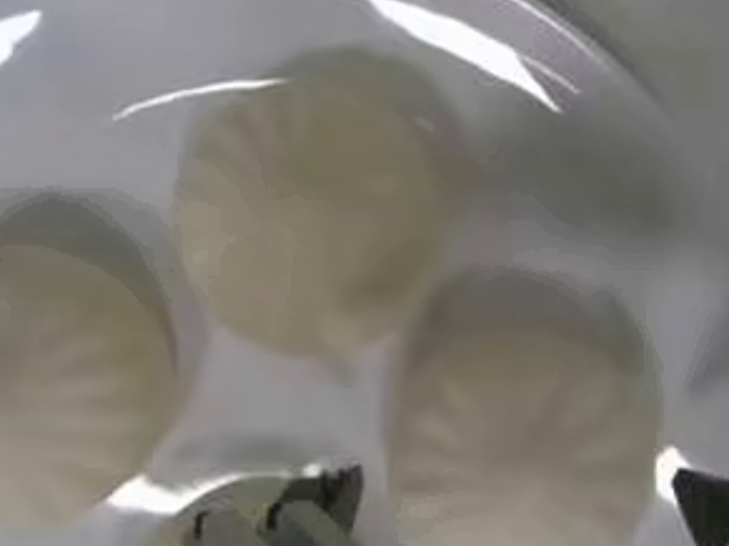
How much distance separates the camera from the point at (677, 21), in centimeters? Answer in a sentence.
The point at (677, 21) is at a depth of 26.0 centimeters.

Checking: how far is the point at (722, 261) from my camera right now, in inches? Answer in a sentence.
In camera coordinates, the point at (722, 261) has a depth of 9.6 inches.

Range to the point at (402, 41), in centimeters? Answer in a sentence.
The z-distance from the camera to the point at (402, 41) is 24.8 centimeters.

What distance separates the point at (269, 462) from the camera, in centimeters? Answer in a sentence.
Relative to the camera, the point at (269, 462) sits at a depth of 26.4 centimeters.

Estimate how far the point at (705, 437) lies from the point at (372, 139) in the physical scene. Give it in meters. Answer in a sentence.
The direct distance between the point at (372, 139) and the point at (705, 437) works out to 0.142 meters.

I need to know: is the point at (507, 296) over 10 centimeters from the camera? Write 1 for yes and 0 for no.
1

